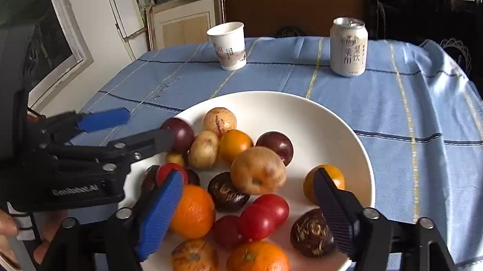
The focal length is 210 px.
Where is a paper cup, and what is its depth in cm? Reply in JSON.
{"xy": [227, 46], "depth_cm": 38.2}
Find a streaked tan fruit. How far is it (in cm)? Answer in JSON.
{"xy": [194, 261], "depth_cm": 12.9}
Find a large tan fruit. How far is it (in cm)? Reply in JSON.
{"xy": [257, 170], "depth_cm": 16.8}
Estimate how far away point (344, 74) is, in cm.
32.9
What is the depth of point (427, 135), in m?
0.203
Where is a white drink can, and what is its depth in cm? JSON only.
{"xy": [348, 47], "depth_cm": 29.4}
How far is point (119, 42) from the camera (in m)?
1.233
